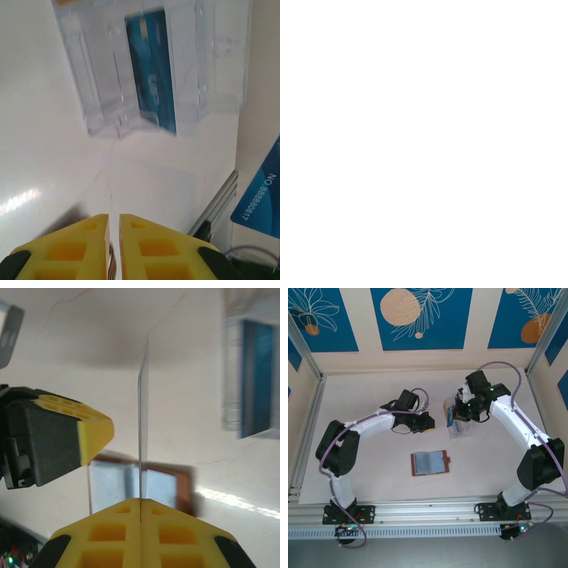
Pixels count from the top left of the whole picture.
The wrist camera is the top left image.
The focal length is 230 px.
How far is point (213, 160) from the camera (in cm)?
46.4
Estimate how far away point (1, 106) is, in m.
0.146
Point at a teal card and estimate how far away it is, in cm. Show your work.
Pixel: (151, 70)
Endpoints: (144, 13), (155, 125)
Apparent span = √((155 − 144)² + (125 − 13)²) = 113 px
Actual span ≈ 8.4 cm
Depth = focal length × actual span / apparent span = 230 × 8.4 / 113 = 17.1 cm
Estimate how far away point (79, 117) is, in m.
0.193
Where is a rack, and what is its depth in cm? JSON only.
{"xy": [98, 87], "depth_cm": 20.3}
